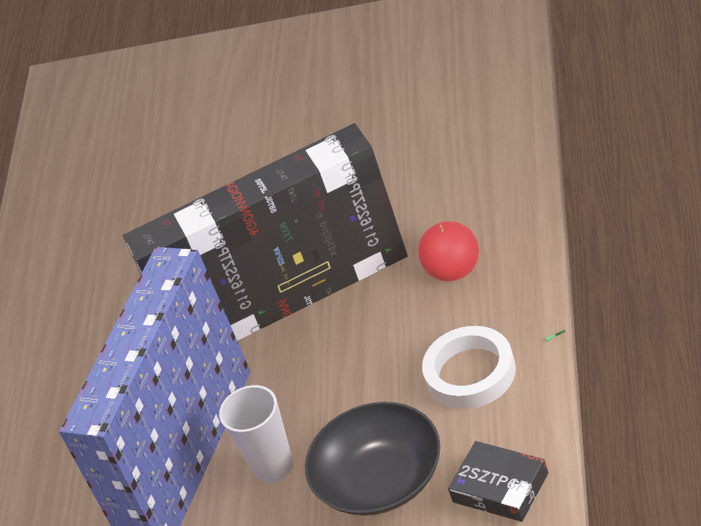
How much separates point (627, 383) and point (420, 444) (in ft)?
3.96

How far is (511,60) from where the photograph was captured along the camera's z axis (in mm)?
2701

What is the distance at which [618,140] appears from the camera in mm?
3819

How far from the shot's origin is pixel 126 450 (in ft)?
7.08

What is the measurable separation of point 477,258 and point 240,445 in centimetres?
39.0

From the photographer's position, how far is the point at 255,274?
241.1 centimetres

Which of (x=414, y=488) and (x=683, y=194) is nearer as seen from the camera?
(x=414, y=488)

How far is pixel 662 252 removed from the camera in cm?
359.3

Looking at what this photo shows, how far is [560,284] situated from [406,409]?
26.3 cm

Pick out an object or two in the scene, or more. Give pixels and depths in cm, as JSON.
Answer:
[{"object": "cup", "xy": [258, 431], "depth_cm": 222.0}, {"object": "bowl", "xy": [372, 458], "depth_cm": 227.9}]

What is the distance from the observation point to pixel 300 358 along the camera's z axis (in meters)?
2.42

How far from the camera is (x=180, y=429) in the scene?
226.9 centimetres

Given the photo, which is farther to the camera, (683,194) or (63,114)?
(683,194)

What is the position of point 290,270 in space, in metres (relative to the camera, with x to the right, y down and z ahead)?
(-0.072, 0.009, 2.429)

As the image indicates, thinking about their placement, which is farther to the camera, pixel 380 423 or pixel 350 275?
pixel 350 275

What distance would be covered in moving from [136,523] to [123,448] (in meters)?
0.12

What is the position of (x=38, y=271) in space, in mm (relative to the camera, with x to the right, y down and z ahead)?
(-407, 11, 2644)

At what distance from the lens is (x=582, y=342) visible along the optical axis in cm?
349.3
